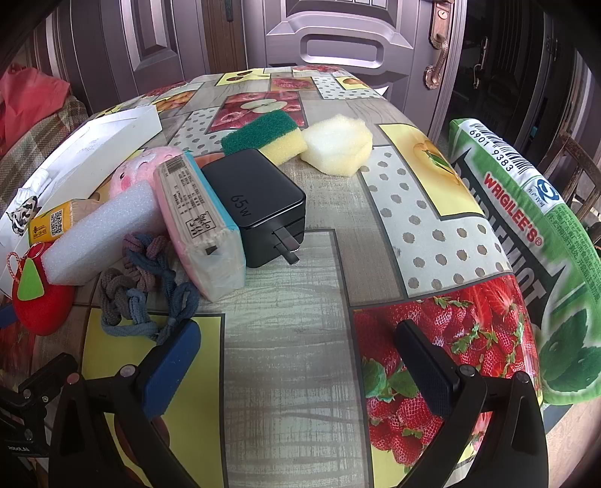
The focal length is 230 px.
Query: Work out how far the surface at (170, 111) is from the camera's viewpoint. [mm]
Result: 309
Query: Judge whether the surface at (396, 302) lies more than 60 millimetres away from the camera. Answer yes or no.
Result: yes
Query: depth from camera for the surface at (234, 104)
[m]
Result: 0.290
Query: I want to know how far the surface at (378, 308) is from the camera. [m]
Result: 0.120
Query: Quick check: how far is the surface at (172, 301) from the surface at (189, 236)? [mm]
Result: 43
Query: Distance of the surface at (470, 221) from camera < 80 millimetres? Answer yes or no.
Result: no
